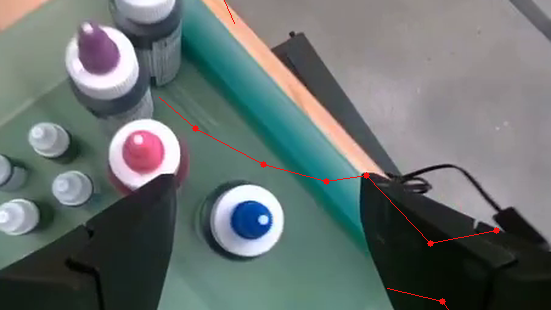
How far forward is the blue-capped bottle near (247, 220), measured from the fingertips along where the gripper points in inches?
1.0 in
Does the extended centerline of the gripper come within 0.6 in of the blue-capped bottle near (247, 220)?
nope
